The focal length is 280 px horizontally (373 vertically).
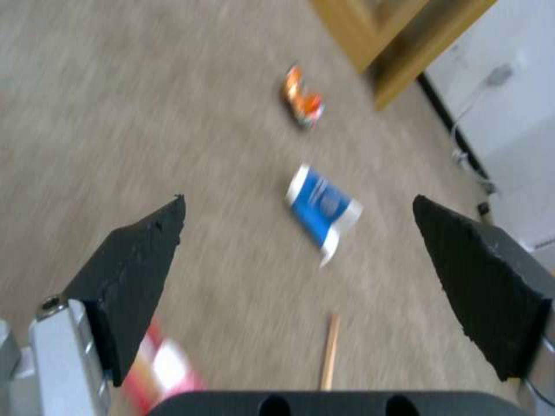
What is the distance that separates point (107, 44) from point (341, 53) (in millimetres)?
667

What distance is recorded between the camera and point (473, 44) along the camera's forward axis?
1317 millimetres

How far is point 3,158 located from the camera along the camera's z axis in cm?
25.5

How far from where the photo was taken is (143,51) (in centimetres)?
39.3

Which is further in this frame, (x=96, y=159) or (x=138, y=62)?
(x=138, y=62)

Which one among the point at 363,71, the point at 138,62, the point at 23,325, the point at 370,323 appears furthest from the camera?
the point at 363,71

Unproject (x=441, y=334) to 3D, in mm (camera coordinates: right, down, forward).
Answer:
(383, 223, 648)

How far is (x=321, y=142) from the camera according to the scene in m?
0.601

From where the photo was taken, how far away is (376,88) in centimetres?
93.7

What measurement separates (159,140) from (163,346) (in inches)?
7.60

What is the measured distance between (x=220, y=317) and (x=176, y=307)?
2.08 inches

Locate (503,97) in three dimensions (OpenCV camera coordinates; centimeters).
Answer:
(113.4, -42.0, 139.1)

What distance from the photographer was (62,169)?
28.1 centimetres

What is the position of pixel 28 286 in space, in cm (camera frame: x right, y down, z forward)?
(-21.3, 5.0, 23.5)

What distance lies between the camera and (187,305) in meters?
0.311

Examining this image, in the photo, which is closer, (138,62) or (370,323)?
(138,62)

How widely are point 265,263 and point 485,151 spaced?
1683mm

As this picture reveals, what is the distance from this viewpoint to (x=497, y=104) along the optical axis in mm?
1415

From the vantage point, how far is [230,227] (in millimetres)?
383

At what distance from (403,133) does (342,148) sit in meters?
0.413

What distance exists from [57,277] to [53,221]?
4.2 cm

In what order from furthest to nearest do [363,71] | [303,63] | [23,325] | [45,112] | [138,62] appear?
[363,71] > [303,63] > [138,62] > [45,112] > [23,325]

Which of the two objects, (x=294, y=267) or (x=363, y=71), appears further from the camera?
(x=363, y=71)
